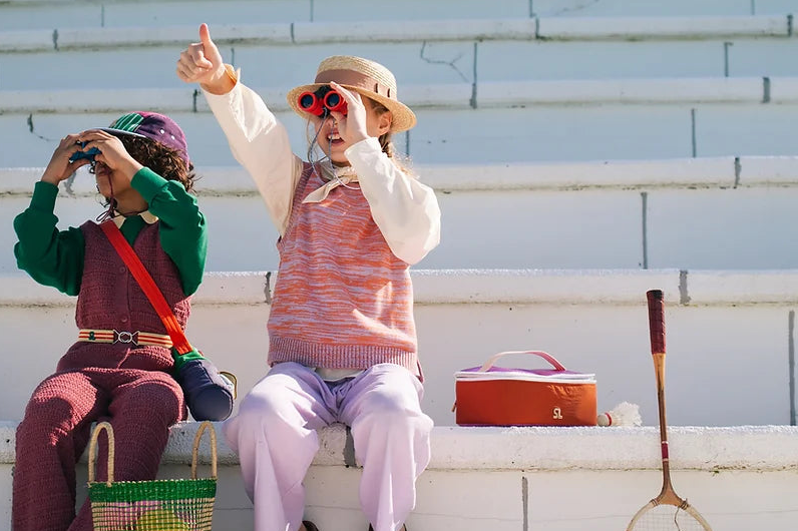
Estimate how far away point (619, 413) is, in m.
2.820
